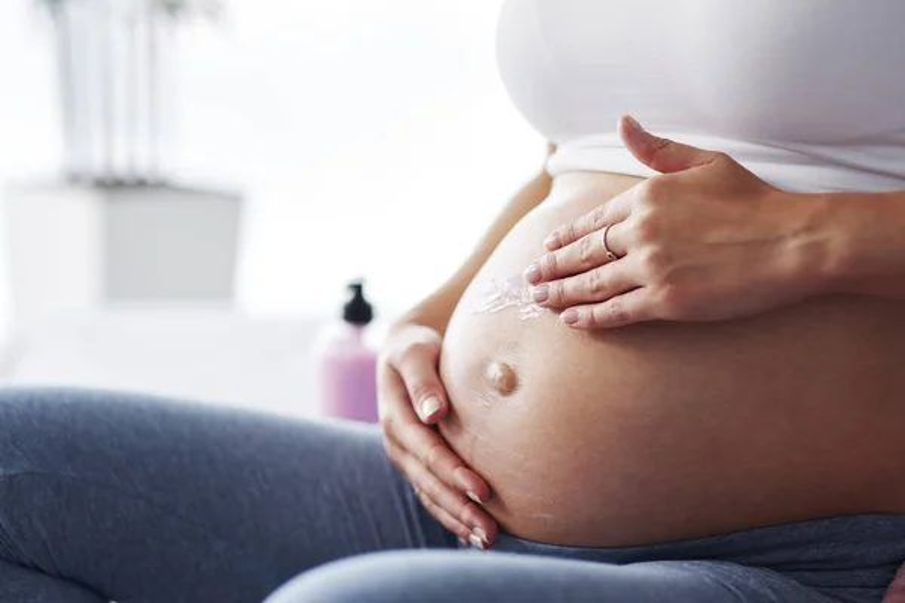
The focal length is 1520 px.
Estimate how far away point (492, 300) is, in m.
1.179
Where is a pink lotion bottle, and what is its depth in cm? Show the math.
Position in the image: (349, 362)
Edges: (346, 418), (353, 282)
Size in the image = sqrt((353 - 346)**2 + (418 - 282)**2) = 136 px
Actual size ~ 15.5 cm
Depth = focal length * actual size / size in the image = 1520 * 15.5 / 136 = 173.2 cm
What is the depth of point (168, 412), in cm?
120.1
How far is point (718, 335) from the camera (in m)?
1.052
